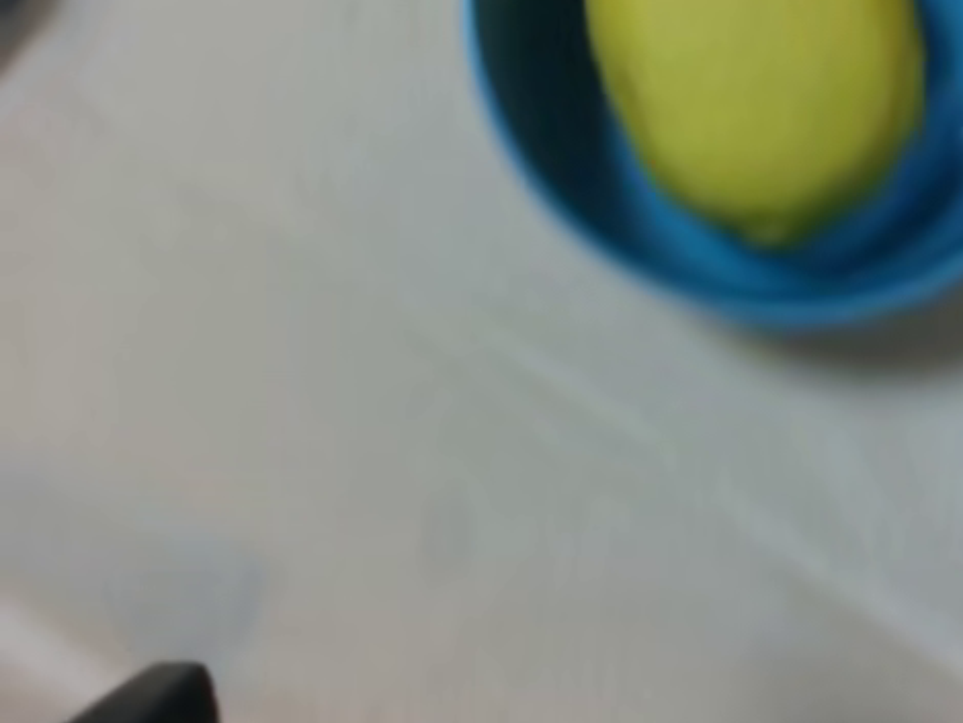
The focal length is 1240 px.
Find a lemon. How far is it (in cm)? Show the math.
Pixel: (759, 54)
Edge pixels: (605, 88), (923, 88)
Span in the image = 923 - 605 = 318 px
Physical span: about 5.6 cm
Depth = focal length * physical span / span in the image = 1240 * 5.6 / 318 = 21.8 cm
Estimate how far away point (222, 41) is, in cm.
27.5
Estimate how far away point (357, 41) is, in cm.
27.3
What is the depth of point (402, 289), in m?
0.28
